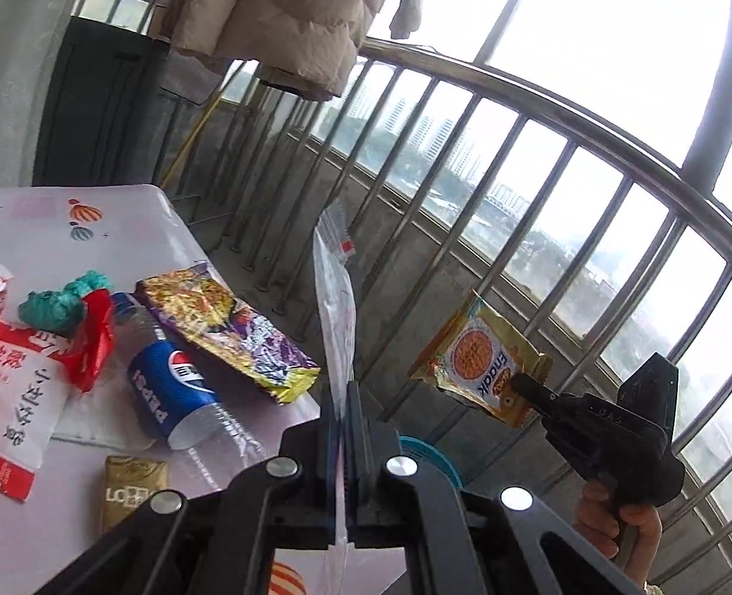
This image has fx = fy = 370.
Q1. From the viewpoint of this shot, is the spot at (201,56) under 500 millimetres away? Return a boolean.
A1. False

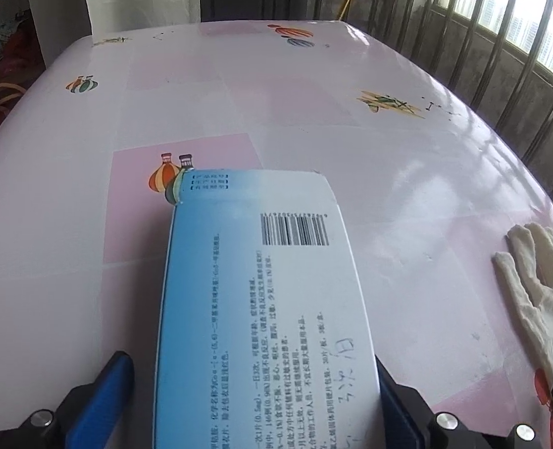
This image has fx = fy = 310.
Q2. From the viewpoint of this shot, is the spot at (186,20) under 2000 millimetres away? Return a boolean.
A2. True

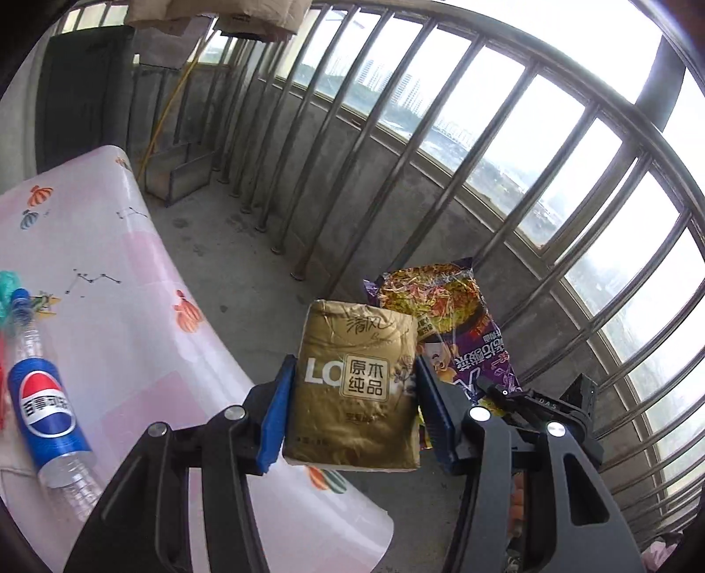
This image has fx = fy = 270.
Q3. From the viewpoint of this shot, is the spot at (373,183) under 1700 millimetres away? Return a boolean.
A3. True

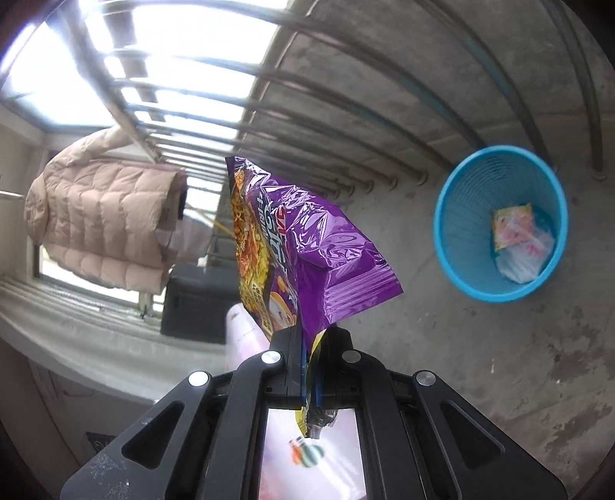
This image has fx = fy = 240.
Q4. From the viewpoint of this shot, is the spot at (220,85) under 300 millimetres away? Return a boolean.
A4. False

